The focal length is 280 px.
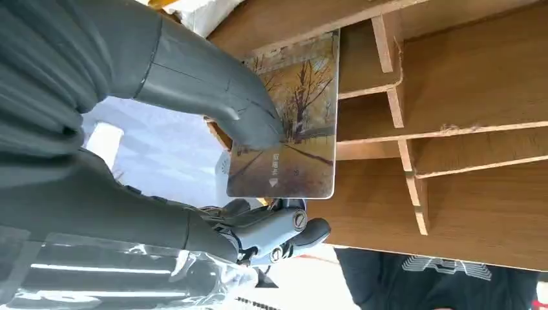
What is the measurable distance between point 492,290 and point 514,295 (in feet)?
0.219

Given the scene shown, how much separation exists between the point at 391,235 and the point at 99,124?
288.2cm

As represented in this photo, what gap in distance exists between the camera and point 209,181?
3.700m

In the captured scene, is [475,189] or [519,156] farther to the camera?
[475,189]

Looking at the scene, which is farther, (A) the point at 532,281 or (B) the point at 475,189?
(A) the point at 532,281

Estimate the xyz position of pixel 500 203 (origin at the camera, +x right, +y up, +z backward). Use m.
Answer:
(0.154, -0.031, -0.188)

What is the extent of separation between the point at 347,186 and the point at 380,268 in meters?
0.649

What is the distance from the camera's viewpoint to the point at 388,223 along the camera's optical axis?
0.218 meters

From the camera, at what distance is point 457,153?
0.471ft

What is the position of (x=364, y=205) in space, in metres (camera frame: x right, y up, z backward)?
(0.075, -0.041, -0.233)

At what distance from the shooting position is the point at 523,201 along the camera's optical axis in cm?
18.3

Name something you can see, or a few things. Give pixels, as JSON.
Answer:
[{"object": "card", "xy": [304, 129]}]

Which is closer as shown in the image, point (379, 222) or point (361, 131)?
point (361, 131)

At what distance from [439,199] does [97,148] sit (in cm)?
285.7

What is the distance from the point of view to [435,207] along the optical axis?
20.6 centimetres

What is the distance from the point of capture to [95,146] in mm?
2491

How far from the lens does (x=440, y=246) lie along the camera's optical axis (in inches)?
7.65

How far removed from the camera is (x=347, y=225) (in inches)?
9.20
